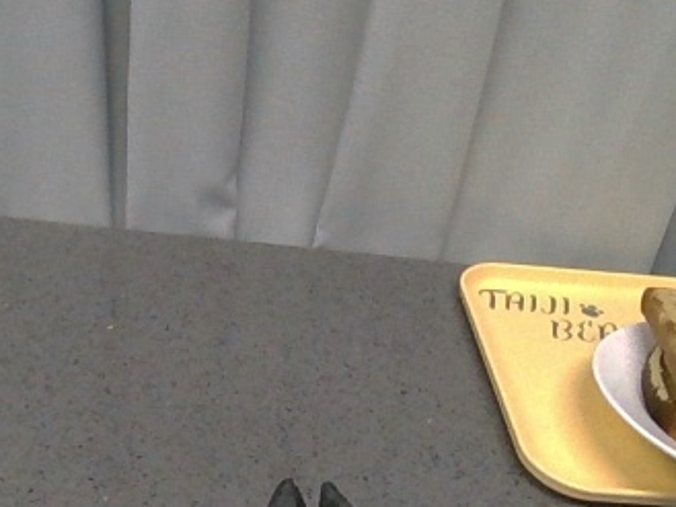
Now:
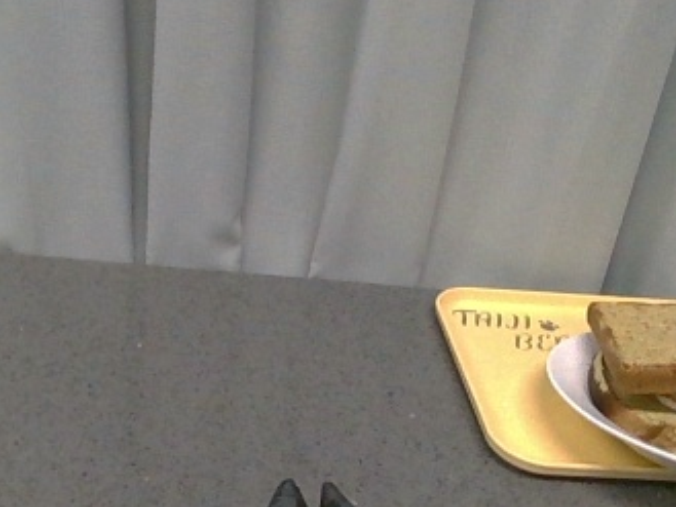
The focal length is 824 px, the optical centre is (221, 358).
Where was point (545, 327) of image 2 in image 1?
[587, 312]
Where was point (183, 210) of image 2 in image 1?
[168, 167]
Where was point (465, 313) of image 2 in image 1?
[494, 293]
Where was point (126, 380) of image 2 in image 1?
[91, 371]
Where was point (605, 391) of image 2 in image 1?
[664, 399]
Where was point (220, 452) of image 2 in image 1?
[197, 465]
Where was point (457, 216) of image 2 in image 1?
[487, 180]
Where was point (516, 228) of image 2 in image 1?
[557, 196]
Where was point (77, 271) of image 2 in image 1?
[46, 236]
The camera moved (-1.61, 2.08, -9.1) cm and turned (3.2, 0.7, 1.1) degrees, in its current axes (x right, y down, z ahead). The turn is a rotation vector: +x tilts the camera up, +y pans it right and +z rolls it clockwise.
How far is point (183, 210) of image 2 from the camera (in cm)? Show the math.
Same point in image 1: (168, 167)
Lens distortion: small
Corrected for the turn = (168, 167) rotated by (-3.2, -0.7, -1.1) degrees = (155, 216)
Shift in x = 155 - 183 = -28 px
Pixels from centre = 155 - 221 = -66 px
Depth = (focal length * move right - pixels from centre * move ahead) / shift = (824 * (-1.61) - (-66) * (-9.1)) / (-28) = (-1326.64 - 600.6) / (-28) = -1927.24 / (-28) = 68.8 cm
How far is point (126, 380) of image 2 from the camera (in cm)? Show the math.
Same point in image 1: (91, 371)
Lens distortion: small
Corrected for the turn = (91, 371) rotated by (-3.2, -0.7, -1.1) degrees = (81, 420)
Shift in x = 81 - 126 = -45 px
Pixels from centre = 81 - 221 = -140 px
Depth = (focal length * move right - pixels from centre * move ahead) / shift = (824 * (-1.61) - (-140) * (-9.1)) / (-45) = (-1326.64 - 1274) / (-45) = -2600.64 / (-45) = 57.8 cm
